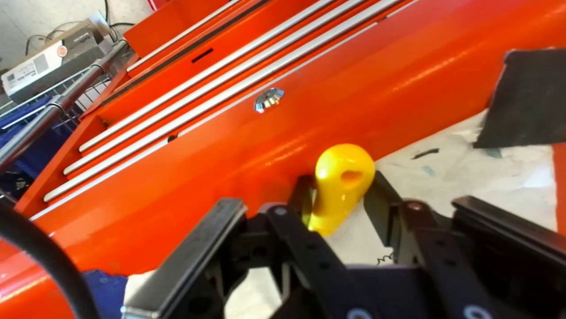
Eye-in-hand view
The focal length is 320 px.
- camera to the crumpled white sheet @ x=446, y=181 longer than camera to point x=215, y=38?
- No
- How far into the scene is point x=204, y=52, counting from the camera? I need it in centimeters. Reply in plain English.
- The range from the camera to point x=204, y=52 is 45.0cm.
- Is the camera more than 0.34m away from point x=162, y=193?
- No
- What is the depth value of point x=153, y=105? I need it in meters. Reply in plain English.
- The z-distance from the camera to point x=153, y=105 is 0.390m.
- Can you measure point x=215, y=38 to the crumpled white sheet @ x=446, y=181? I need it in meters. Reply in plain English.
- Going straight from point x=215, y=38 to the crumpled white sheet @ x=446, y=181 covers 0.372m.
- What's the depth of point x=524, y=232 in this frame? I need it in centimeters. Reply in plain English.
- Looking through the camera, point x=524, y=232 is about 10.2cm away.
